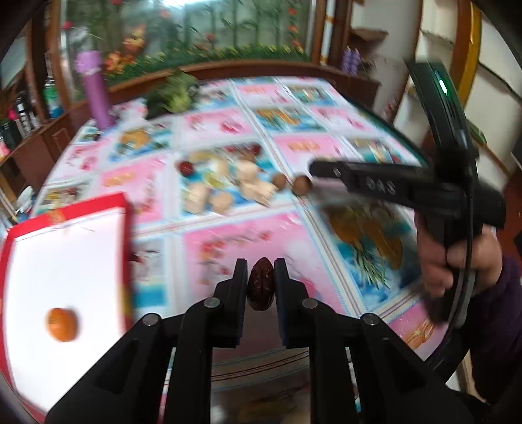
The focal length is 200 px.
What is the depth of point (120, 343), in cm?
4.7
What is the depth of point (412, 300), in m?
0.145
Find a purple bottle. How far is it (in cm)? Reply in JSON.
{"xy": [102, 108], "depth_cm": 32.0}
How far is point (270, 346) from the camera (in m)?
0.128
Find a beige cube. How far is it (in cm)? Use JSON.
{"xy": [196, 195], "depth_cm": 19.6}
